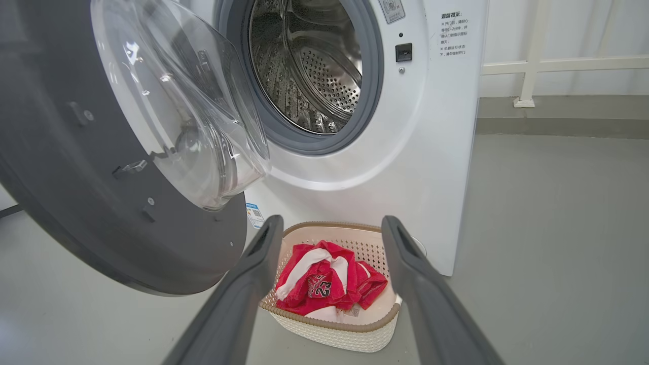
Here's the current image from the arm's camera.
- What's the depth to pixel <44, 133>?
A) 0.23 m
B) 0.05 m
C) 0.09 m
D) 0.14 m
- D) 0.14 m
- How far back from the lens is the white railing at pixel <532, 61>?
A) 0.94 m
B) 1.39 m
- A) 0.94 m
- What distance is pixel <517, 186> from the camera at?
A) 0.52 m
B) 0.35 m
C) 0.24 m
D) 0.77 m
- D) 0.77 m
- What's the distance between the basket at pixel <334, 329> and the white railing at pixel <532, 61>?
A) 7.19 m
B) 1.23 m
C) 2.22 m
D) 3.99 m
- B) 1.23 m
- Which is at a greater distance from the camera, pixel <158, 275> or the basket at pixel <334, 329>?
A) the basket at pixel <334, 329>
B) pixel <158, 275>
- A) the basket at pixel <334, 329>
- Judge whether pixel <531, 290> lies more than 0.95 m away from the camera.
A) Yes
B) No
- B) No
- Camera-to-pixel <132, 142> range?
A) 0.20 m
B) 0.14 m
- A) 0.20 m
